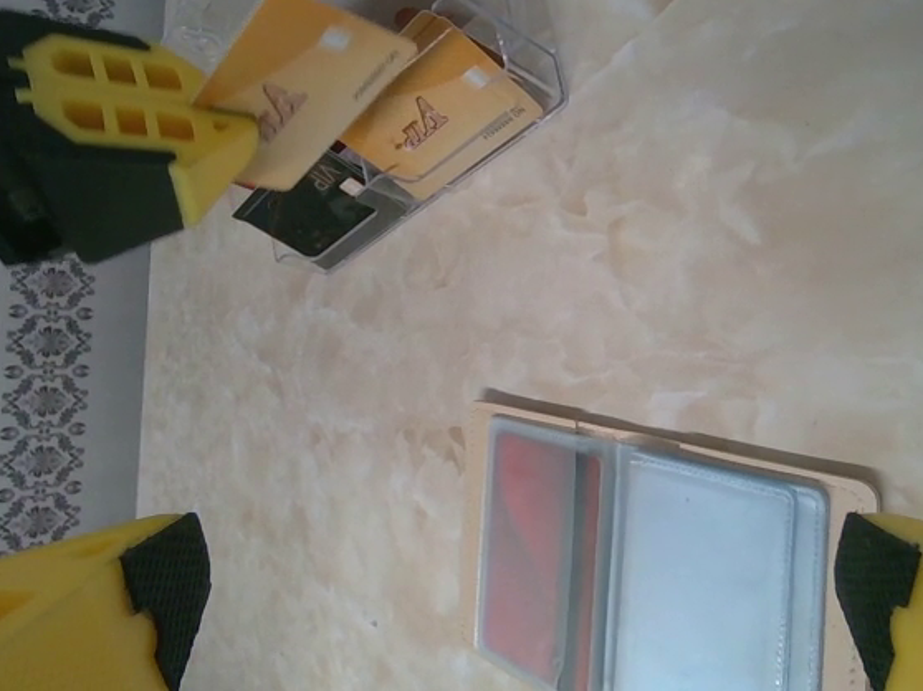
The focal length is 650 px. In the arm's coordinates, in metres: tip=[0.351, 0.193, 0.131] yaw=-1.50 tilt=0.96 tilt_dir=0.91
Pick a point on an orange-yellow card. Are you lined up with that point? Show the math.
Orange-yellow card: pixel (308, 63)
Where the gripper would land, going straight down: (842, 467)
Gap right in the picture ≈ -0.116 m
Gap up in the picture ≈ 0.125 m
Picture right, in the arm's axes = (cos(yaw), sin(yaw)) = (cos(-1.50), sin(-1.50)) = (0.071, -0.997)
Picture up, in the arm's axes = (-sin(yaw), cos(yaw)) = (0.997, 0.071)
Move = gap right × picture right + gap up × picture up = -0.116 × (0.071, -0.997) + 0.125 × (0.997, 0.071) = (0.116, 0.125) m
Target = tip + move = (0.351, 0.193) + (0.116, 0.125) = (0.467, 0.318) m
Distance to move = √(0.116² + 0.125²) = 0.171 m
Lined up (within 0.02 m)? 0.171 ≥ 0.02, so no
